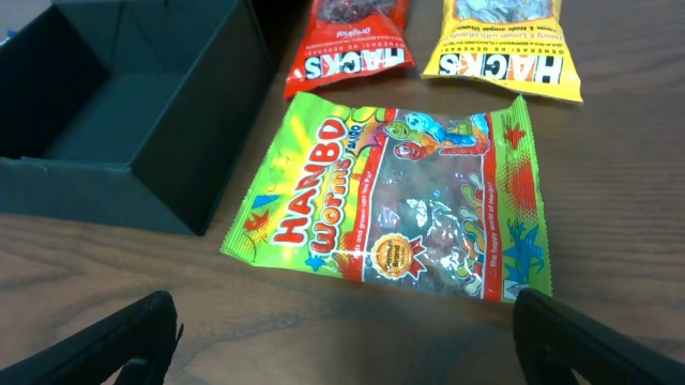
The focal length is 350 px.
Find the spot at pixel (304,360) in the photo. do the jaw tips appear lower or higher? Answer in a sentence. In the photo, the jaw tips appear higher than the spot at pixel (304,360).
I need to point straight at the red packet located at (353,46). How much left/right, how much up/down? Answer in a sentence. Centering the claw on the red packet located at (353,46) means moving it 11 mm right and 60 mm up.
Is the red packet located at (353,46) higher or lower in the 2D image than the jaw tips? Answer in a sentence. The red packet located at (353,46) is higher in the 2D image.
